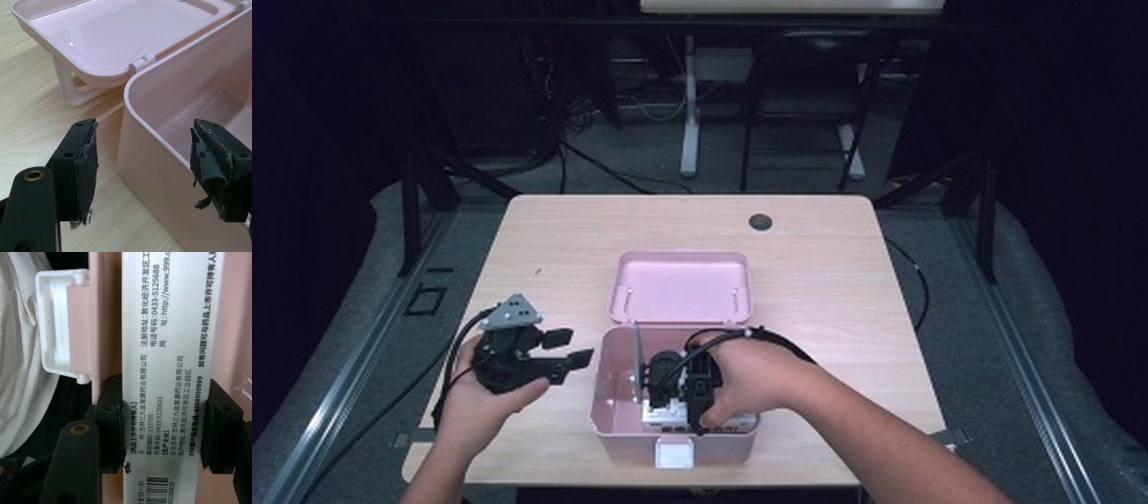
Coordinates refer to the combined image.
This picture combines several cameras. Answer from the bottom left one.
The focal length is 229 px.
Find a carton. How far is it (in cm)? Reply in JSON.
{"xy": [167, 331], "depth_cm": 6.4}
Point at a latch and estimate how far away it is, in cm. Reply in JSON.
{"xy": [59, 326], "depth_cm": 10.8}
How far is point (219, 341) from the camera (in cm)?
20.4
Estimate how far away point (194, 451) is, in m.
0.08
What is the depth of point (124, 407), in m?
0.07
